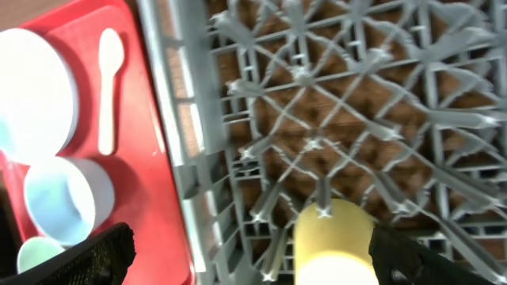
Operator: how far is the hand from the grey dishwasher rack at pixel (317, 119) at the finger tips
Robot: 0.197 metres
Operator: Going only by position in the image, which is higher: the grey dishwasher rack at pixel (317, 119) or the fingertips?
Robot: the grey dishwasher rack at pixel (317, 119)
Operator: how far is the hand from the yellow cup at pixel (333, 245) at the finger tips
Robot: 0.108 metres
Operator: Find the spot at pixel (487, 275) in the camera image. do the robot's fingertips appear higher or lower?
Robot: higher
